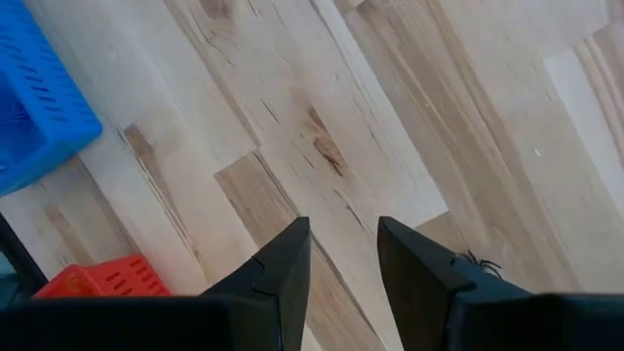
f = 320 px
Relative to the gripper's current aim, how far over and up or down is the red basket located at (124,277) in cm? Reply in plain English.
Answer: To face the red basket head-on, the hand should translate 14.6 centimetres left and 8.8 centimetres down.
Is the red basket beyond where the jaws end up after a 5 centimetres advance along their pointing direction?
Answer: Yes
